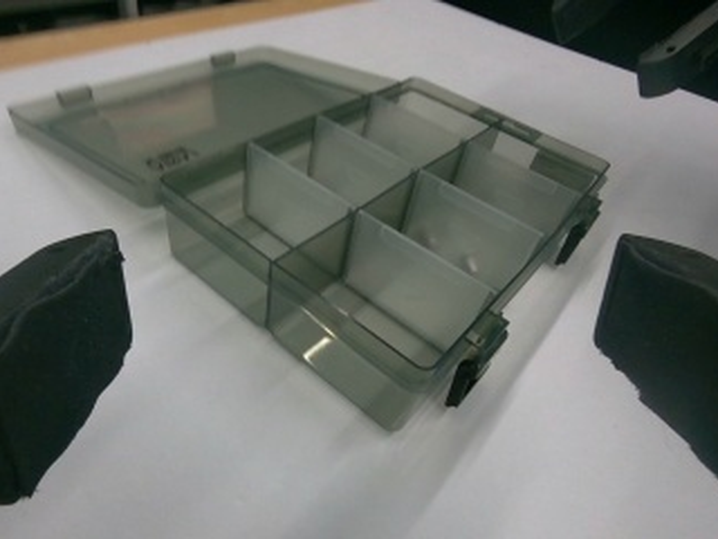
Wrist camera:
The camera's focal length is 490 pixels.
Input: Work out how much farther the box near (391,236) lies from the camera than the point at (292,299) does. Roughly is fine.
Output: 3 centimeters
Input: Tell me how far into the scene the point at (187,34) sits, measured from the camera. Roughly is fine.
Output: 42 centimeters
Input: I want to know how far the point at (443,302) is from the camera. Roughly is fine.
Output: 19 centimeters
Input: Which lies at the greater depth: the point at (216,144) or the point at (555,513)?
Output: The point at (216,144)
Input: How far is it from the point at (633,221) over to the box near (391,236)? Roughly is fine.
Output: 21 centimeters
